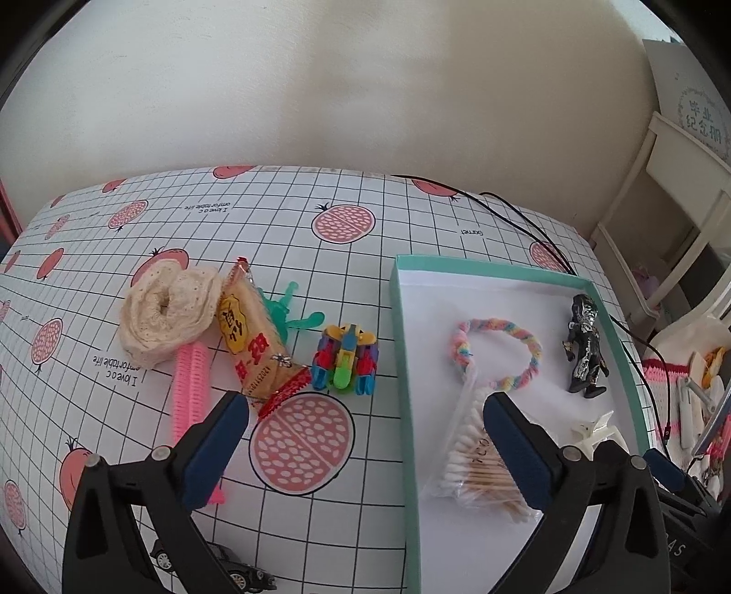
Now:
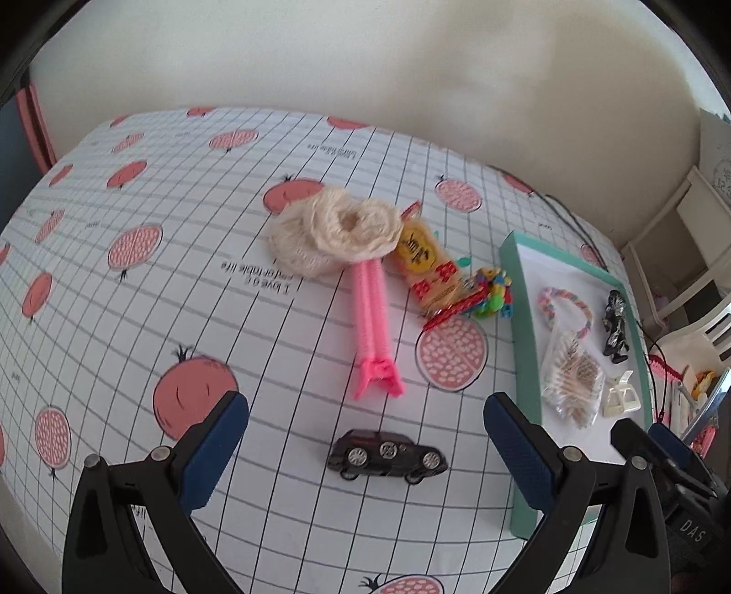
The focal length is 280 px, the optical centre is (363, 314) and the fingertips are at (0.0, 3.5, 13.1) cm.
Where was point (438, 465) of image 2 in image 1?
[247, 587]
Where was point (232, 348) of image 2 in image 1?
[98, 442]
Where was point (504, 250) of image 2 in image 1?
[392, 283]
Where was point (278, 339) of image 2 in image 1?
[126, 435]
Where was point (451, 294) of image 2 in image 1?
[269, 377]
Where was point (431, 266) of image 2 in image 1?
[244, 343]
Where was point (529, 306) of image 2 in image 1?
[404, 370]
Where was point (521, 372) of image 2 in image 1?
[403, 463]
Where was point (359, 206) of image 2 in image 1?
[171, 283]
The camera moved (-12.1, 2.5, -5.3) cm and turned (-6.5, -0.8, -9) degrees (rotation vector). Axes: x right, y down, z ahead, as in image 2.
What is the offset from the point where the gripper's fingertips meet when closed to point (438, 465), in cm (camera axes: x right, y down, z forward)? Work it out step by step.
Match in image 1: (247, 587)
Lens distortion: too large to triangulate
Depth ≈ 15.3 cm
Right of the camera ≈ 4.7 cm
Down from the camera ≈ 9.5 cm
Offset = (right, down, depth) − fingertips = (4.7, 9.5, 15.3) − (0.0, 3.5, 13.1) = (4.7, 6.0, 2.2) cm
If I closed now, would that point be between the fingertips? no
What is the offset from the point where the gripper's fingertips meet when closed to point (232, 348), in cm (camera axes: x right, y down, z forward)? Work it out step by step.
Match in image 1: (98, 442)
Lens distortion: too large to triangulate
Depth ≈ 19.0 cm
Right of the camera ≈ -9.6 cm
Down from the camera ≈ 2.5 cm
Offset = (right, down, depth) − fingertips = (-9.6, 2.5, 19.0) − (0.0, 3.5, 13.1) = (-9.6, -1.0, 5.9) cm
If I closed now, would that point be between the fingertips? no
